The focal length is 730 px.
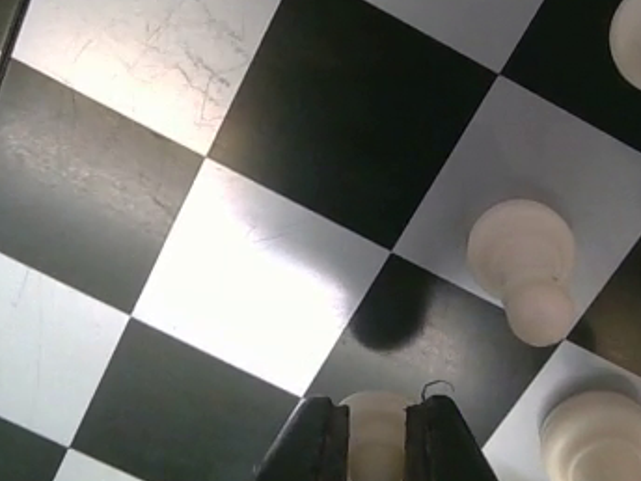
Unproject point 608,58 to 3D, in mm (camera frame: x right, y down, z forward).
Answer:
(40, -25, 96)

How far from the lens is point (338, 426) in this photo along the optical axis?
0.277ft

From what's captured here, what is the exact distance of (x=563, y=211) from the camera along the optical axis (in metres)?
0.11

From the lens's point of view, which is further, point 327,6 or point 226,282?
point 226,282

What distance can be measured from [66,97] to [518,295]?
7.0 centimetres

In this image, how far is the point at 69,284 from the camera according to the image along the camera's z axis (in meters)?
0.12

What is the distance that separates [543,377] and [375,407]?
0.03 m

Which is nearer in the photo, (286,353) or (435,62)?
(435,62)

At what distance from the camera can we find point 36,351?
0.13 m

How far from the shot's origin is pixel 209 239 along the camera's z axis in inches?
4.55

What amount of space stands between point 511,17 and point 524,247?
0.03 metres

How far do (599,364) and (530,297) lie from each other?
0.04 metres

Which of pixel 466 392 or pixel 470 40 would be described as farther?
pixel 466 392

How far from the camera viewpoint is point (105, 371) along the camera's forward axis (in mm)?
129

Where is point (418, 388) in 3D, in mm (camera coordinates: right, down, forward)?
(16, 24, 123)

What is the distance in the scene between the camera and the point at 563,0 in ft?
0.31

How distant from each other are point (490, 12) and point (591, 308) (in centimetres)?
4.9

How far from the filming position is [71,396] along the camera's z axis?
13.2 cm

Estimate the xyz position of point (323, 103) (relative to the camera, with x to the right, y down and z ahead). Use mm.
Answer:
(0, -20, 104)

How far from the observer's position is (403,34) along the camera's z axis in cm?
9.9
